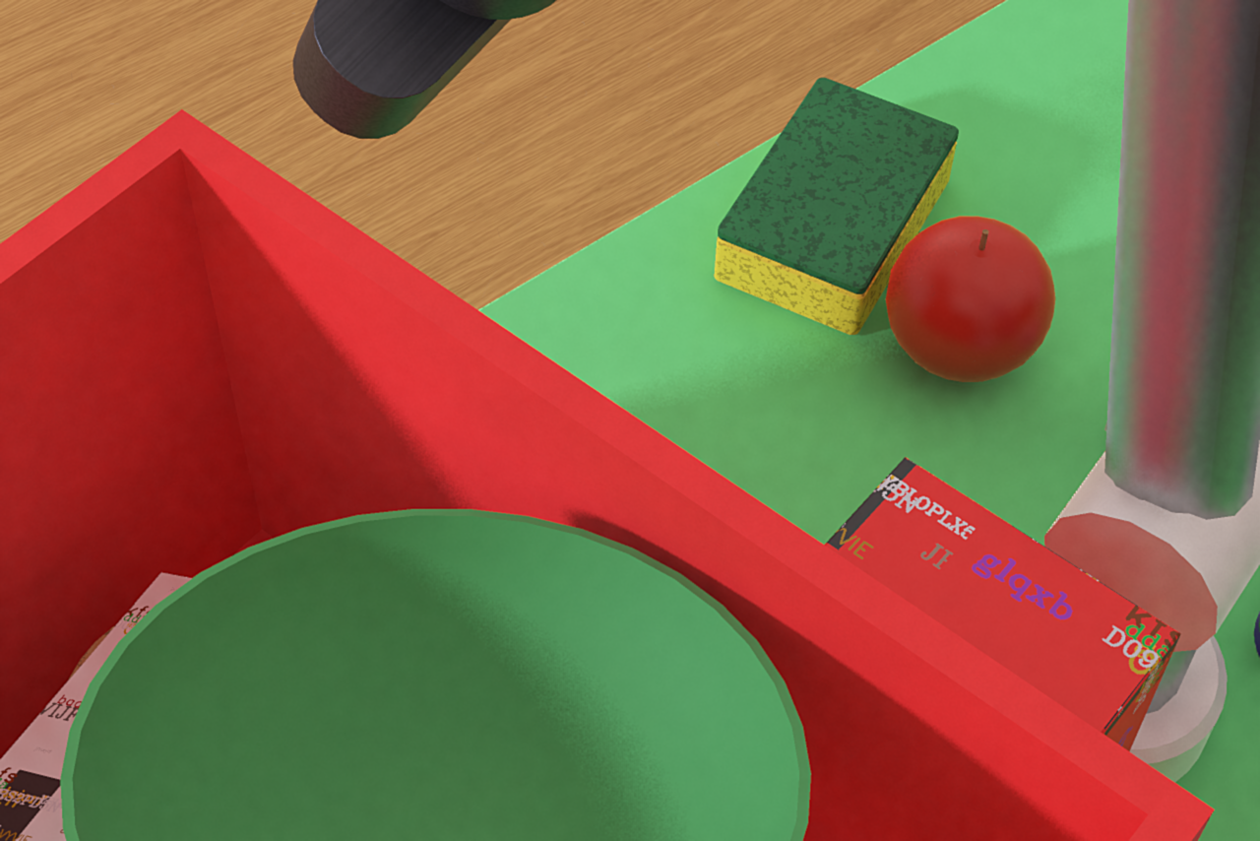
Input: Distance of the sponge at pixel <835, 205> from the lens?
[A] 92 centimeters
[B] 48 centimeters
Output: [A]
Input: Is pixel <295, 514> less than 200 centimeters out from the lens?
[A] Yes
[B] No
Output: [A]
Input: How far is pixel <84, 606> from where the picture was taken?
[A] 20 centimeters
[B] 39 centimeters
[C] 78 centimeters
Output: [C]
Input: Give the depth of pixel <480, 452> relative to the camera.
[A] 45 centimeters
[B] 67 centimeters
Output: [B]
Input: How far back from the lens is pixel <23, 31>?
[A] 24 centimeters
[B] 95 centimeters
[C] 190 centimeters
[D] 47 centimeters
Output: [C]
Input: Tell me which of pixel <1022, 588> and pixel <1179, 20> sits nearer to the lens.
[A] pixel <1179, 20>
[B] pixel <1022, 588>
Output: [A]
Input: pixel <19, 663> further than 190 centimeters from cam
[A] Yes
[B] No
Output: [B]
